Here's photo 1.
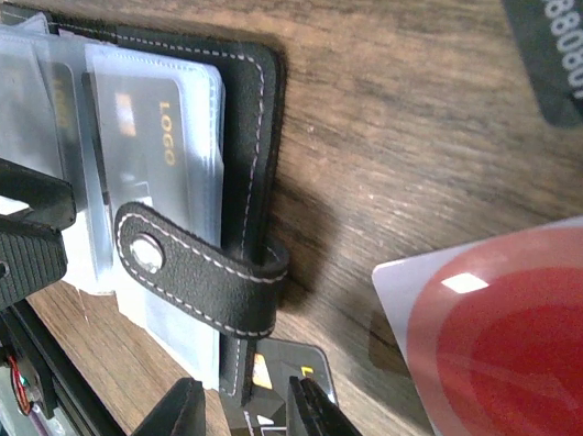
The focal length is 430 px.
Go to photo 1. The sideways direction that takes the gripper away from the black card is left.
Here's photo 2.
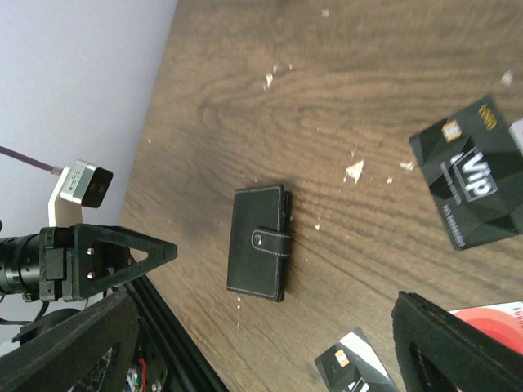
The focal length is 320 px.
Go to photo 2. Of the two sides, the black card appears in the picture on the right.
